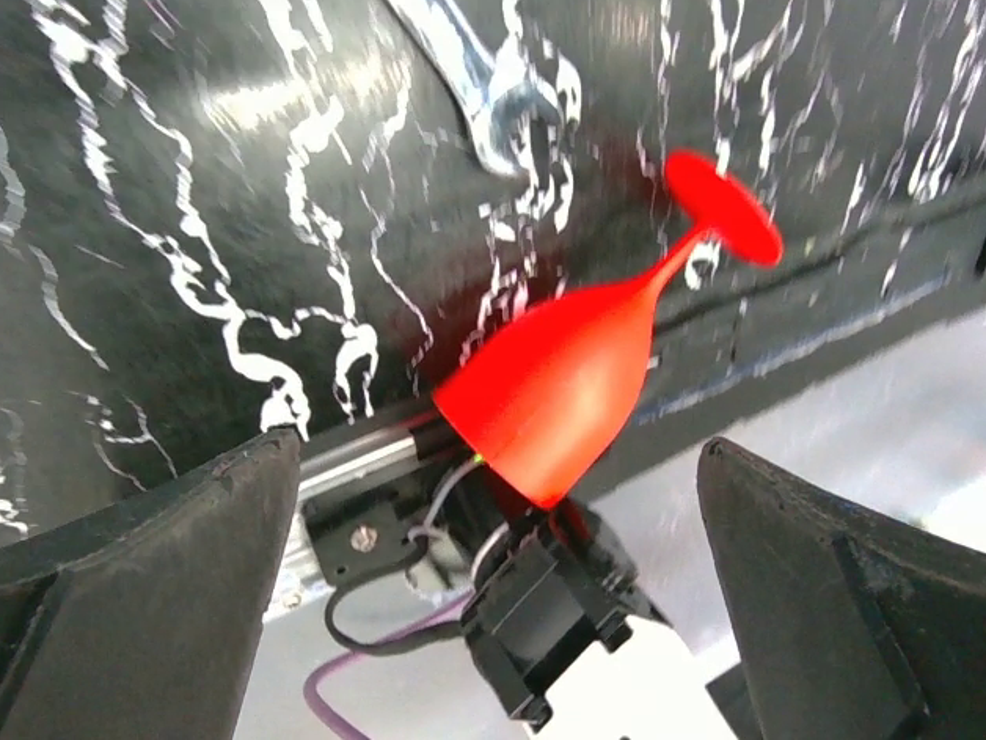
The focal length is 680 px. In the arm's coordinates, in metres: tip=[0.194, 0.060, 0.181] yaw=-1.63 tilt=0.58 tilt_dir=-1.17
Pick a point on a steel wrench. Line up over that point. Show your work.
Steel wrench: at (501, 95)
Where the gripper would land: (284, 198)
Offset right in the image ≈ 0.096 m
Offset up in the image ≈ 0.028 m
Image right, in the arm's axes = (cos(yaw), sin(yaw)) = (cos(-1.63), sin(-1.63)) = (-0.059, -0.998)
Image up, in the arm's axes = (-sin(yaw), cos(yaw)) = (0.998, -0.059)
Move = offset right · image right + offset up · image up = 0.096 · (-0.059, -0.998) + 0.028 · (0.998, -0.059) = (0.022, -0.097) m
New position = tip + move = (0.194, 0.060) + (0.022, -0.097) = (0.216, -0.037) m
Length of the move = √(0.022² + (-0.097)²) = 0.099 m
Lined up to begin with (within 0.02 m)? 0.099 ≥ 0.02, so no
